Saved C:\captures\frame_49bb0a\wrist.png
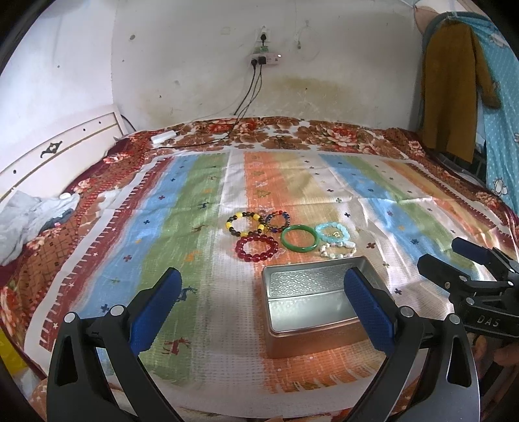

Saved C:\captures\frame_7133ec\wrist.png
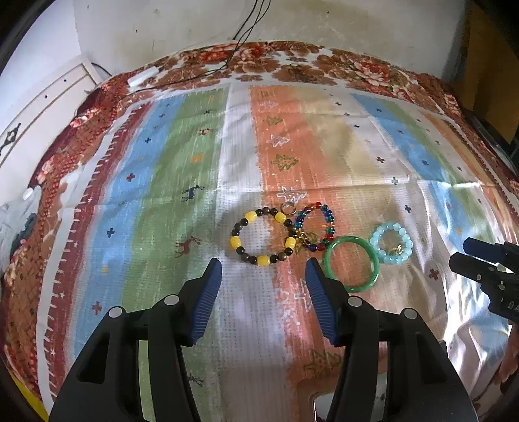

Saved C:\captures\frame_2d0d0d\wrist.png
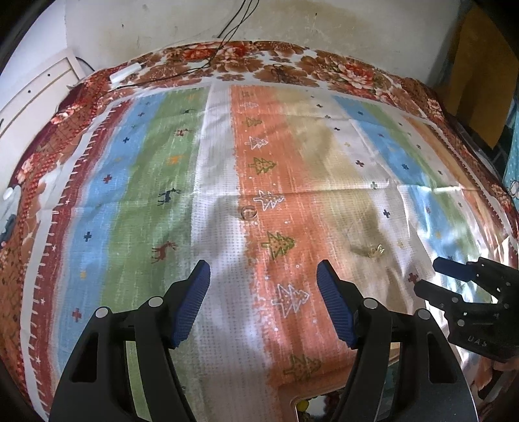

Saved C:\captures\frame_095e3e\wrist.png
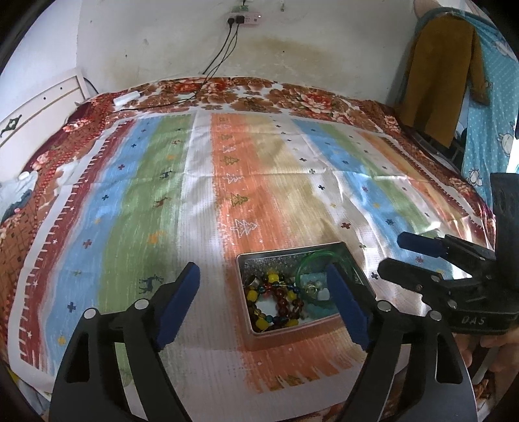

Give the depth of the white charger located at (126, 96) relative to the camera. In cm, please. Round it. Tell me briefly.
Depth: 69 centimeters.
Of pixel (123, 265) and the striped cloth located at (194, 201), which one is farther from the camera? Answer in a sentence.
The farther one is the striped cloth located at (194, 201).
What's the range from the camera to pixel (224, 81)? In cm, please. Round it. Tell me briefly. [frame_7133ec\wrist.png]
Depth: 52 centimeters.
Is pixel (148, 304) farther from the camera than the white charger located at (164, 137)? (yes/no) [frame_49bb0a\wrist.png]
no
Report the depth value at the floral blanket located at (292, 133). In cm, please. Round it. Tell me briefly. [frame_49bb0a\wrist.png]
100 centimeters or so.
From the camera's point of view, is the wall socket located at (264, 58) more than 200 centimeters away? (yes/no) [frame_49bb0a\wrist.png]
no
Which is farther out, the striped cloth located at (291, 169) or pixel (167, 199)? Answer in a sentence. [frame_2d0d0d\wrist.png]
I think the striped cloth located at (291, 169).
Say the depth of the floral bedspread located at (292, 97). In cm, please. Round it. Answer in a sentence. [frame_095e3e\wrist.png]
It's about 90 centimeters away.
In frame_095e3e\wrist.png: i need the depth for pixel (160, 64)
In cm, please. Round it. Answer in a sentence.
The camera is 73 centimeters from pixel (160, 64).
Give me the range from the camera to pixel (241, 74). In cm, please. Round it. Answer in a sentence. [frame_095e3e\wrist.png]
Pixel (241, 74) sits about 89 centimeters away.
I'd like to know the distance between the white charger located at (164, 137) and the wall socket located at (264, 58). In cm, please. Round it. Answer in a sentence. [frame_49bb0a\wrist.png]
My estimate is 69 centimeters.
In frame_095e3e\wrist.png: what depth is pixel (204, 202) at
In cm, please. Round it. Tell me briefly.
Maybe 35 centimeters.
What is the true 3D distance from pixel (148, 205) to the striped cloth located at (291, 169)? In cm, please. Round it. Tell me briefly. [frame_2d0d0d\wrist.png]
23 centimeters
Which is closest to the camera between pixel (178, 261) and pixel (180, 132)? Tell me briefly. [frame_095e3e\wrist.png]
Should be pixel (178, 261).
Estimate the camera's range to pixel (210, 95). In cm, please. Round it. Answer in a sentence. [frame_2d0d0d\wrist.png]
I'd say 44 centimeters.
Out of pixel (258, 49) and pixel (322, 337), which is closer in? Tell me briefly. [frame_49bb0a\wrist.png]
Pixel (322, 337).
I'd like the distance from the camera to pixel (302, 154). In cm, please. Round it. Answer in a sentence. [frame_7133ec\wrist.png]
The camera is 33 centimeters from pixel (302, 154).
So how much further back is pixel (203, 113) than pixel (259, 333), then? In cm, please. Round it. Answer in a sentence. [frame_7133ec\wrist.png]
It's 23 centimeters deeper.
